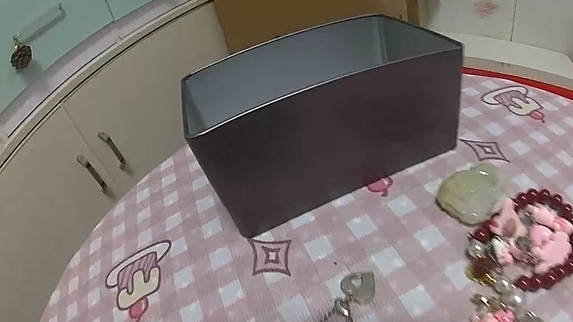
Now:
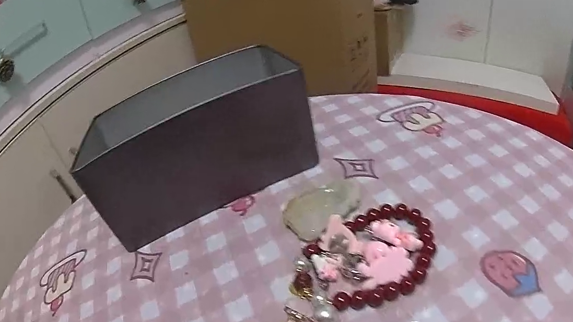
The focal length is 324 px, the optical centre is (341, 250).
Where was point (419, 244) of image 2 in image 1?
[572, 228]
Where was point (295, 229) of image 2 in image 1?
[455, 213]
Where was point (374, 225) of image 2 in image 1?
[534, 209]
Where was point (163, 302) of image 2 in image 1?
[311, 299]
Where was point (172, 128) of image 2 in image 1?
[321, 93]
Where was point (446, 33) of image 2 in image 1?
[472, 11]
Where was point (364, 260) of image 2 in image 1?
[535, 244]
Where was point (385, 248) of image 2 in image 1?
[550, 232]
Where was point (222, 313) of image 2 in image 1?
[398, 306]
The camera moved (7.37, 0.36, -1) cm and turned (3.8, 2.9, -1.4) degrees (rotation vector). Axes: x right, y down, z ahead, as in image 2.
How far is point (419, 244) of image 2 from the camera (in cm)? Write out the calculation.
Match in image 1: (572, 228)
Lens distortion: too large to triangulate
Depth: about 15.0 cm
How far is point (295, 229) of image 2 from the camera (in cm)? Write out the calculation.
Match in image 1: (455, 213)
Lens distortion: too large to triangulate
Depth: about 16.9 cm
